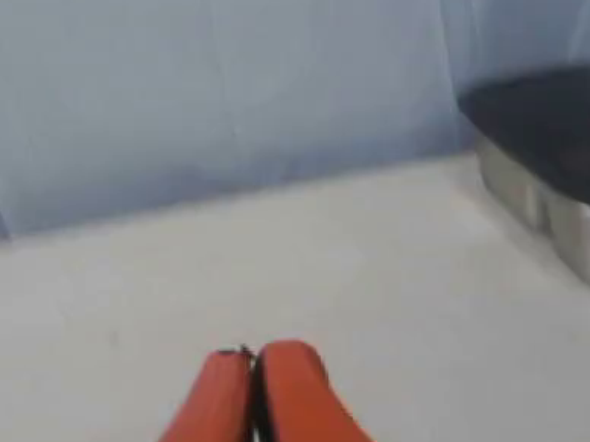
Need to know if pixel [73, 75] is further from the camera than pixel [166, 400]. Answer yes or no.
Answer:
Yes.
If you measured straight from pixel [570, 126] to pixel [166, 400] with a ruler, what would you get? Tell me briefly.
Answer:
Straight-line distance, pixel [570, 126] to pixel [166, 400]: 36.8 centimetres.
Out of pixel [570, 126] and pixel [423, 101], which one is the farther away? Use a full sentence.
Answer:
Out of pixel [570, 126] and pixel [423, 101], the one further from the camera is pixel [423, 101].
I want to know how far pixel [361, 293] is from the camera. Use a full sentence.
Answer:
In this image, the depth of pixel [361, 293] is roughly 56.1 centimetres.
